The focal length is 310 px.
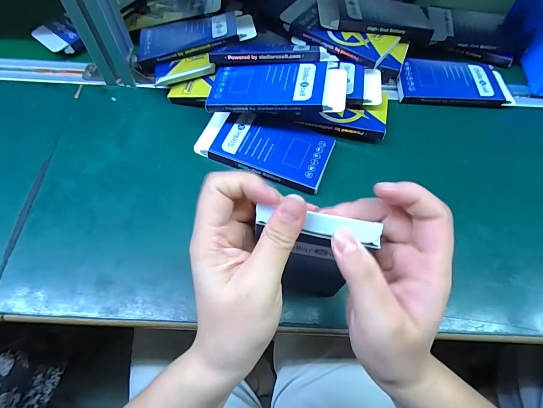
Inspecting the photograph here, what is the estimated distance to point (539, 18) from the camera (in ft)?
1.446

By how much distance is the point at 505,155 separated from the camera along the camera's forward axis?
1.308 feet

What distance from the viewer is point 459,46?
0.464 metres

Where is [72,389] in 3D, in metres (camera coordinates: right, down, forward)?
(-0.394, 0.366, 0.618)

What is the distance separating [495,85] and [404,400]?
428mm

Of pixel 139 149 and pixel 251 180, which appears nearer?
pixel 251 180

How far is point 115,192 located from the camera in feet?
1.154

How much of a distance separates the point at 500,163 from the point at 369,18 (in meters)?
0.256

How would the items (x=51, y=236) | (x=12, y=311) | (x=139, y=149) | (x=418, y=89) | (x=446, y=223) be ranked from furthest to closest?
(x=418, y=89) → (x=139, y=149) → (x=51, y=236) → (x=12, y=311) → (x=446, y=223)

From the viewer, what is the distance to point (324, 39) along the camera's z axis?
42.6cm

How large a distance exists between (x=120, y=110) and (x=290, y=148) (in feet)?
0.743

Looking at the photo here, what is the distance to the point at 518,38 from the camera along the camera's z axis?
47.9cm

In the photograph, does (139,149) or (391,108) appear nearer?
(139,149)

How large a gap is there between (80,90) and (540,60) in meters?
0.626

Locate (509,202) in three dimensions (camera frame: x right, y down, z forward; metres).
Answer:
(0.277, -0.002, 0.363)

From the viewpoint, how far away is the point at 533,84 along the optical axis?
43.9 centimetres

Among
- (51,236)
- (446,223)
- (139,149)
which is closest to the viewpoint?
(446,223)

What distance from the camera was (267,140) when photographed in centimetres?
37.3

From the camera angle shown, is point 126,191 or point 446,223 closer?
point 446,223

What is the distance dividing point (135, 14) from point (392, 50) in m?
0.382

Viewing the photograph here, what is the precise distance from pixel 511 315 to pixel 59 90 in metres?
0.587

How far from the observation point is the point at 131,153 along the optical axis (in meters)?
0.376

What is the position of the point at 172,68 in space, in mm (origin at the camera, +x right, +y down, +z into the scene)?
(-129, -176, 406)
